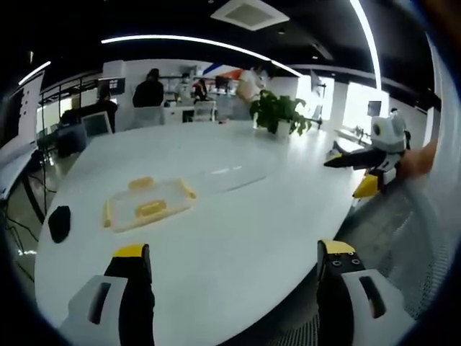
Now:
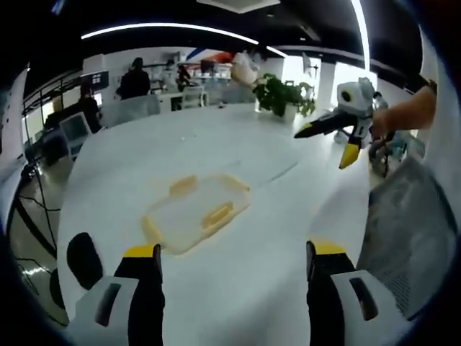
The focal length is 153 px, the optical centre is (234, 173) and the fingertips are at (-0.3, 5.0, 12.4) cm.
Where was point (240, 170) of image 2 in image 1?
[200, 179]
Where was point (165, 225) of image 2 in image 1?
[117, 211]
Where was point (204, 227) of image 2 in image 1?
[137, 216]
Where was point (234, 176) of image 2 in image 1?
[184, 182]
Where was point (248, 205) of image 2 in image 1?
[186, 208]
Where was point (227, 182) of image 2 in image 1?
[178, 187]
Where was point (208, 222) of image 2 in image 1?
[139, 212]
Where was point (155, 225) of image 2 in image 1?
[109, 211]
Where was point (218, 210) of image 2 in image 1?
[149, 204]
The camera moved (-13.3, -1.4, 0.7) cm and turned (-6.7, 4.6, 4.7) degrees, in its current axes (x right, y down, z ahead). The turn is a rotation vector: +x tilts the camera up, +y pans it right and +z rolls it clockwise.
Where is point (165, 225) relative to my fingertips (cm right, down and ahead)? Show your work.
In image 1: (117, 211)
Lens distortion: too large to triangulate
Depth by eye ~ 21.6 cm
Right of the camera ~ -11.0 cm
Down from the camera ~ 8.2 cm
Offset = (right, down, depth) - fingertips = (-11.0, 8.2, 21.6) - (-0.3, 5.0, 12.4) = (-10.7, 3.2, 9.2) cm
Between the fingers? no
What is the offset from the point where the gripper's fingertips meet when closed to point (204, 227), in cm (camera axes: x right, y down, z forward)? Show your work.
In image 1: (137, 216)
Lens distortion: too large to triangulate
Depth by eye ~ 20.1 cm
Right of the camera ~ -4.1 cm
Down from the camera ~ 7.5 cm
Offset = (right, down, depth) - fingertips = (-4.1, 7.5, 20.1) - (-0.3, 5.0, 12.4) = (-3.8, 2.5, 7.7) cm
Between the fingers? no
